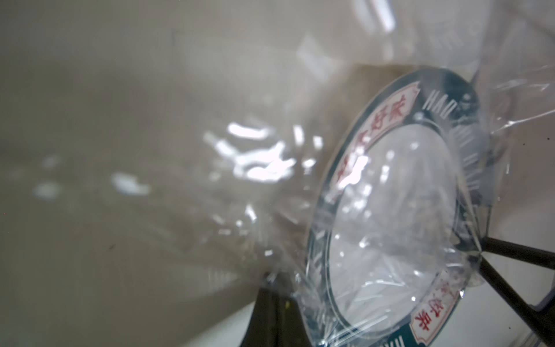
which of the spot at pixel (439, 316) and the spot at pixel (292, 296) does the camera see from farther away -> the spot at pixel (439, 316)
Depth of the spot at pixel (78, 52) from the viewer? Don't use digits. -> fifty-three millimetres
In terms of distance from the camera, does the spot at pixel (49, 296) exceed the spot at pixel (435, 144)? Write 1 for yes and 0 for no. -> 0
